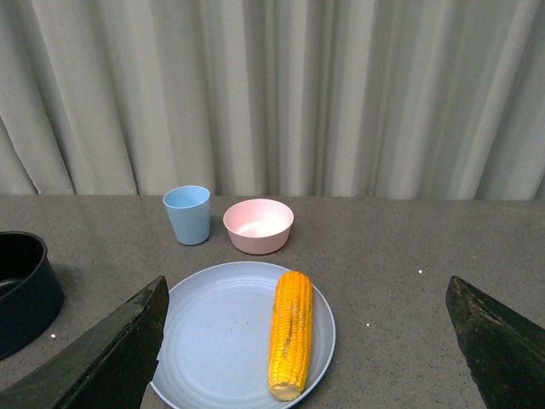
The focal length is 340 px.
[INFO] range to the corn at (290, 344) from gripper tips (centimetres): 28.7
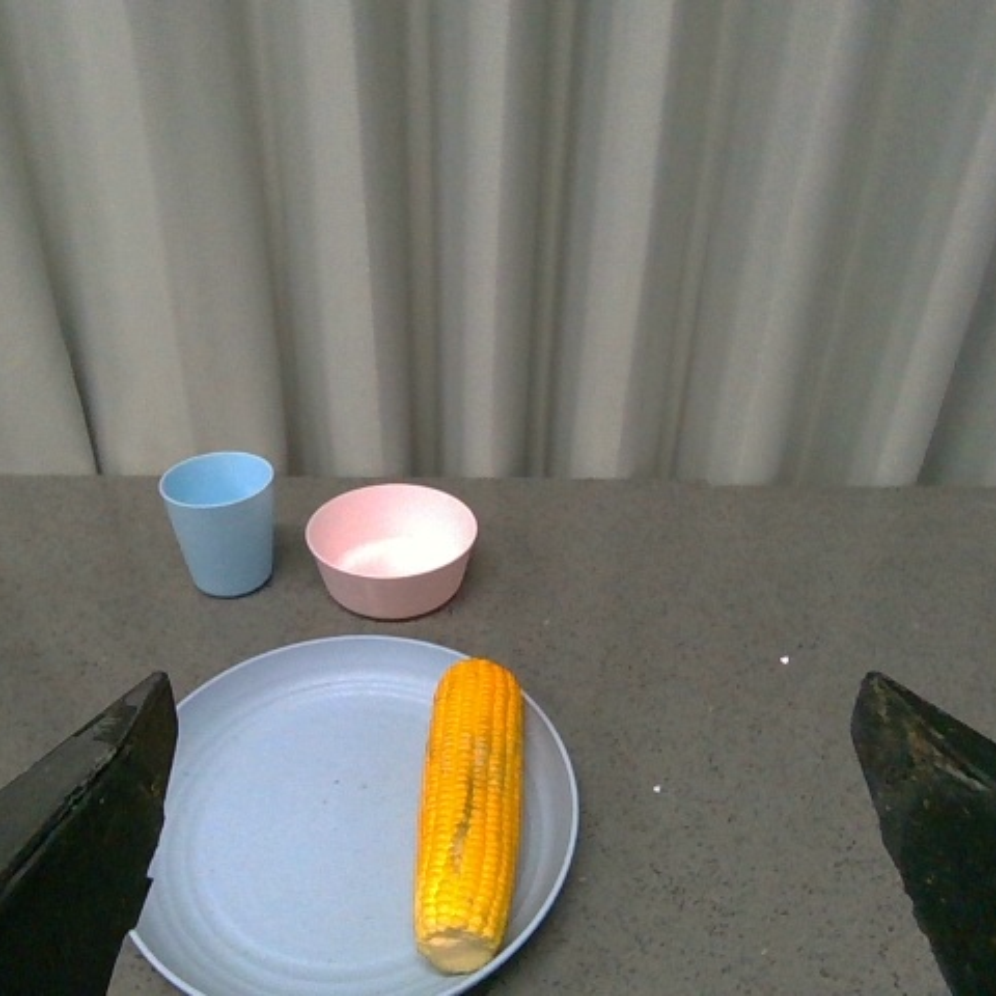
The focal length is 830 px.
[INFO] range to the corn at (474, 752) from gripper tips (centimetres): 31.2
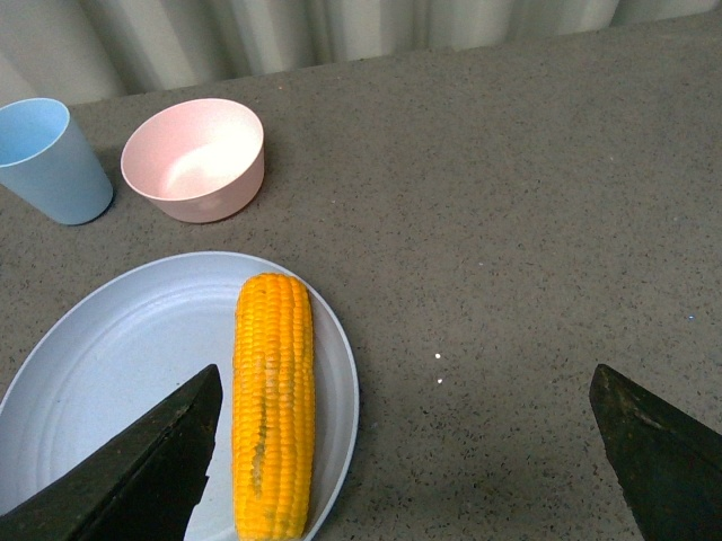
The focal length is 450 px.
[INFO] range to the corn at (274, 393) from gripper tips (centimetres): 16.3
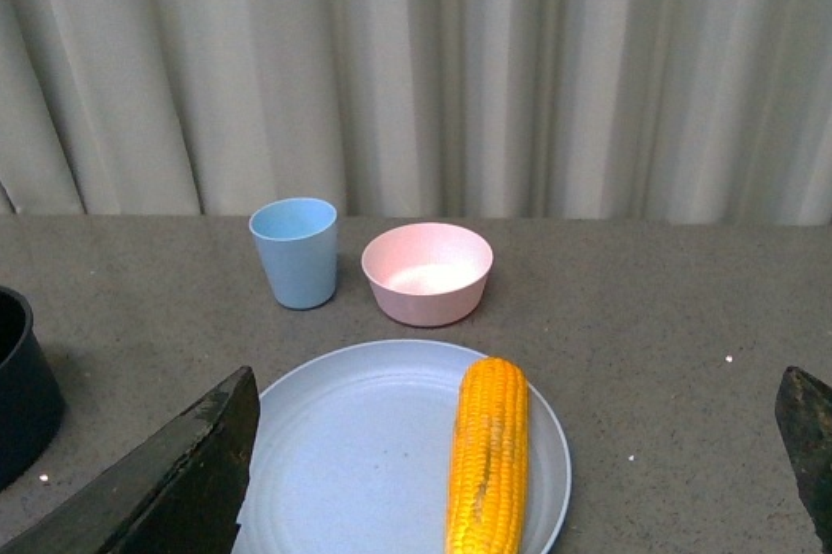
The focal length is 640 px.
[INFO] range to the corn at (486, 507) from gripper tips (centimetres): 28.1
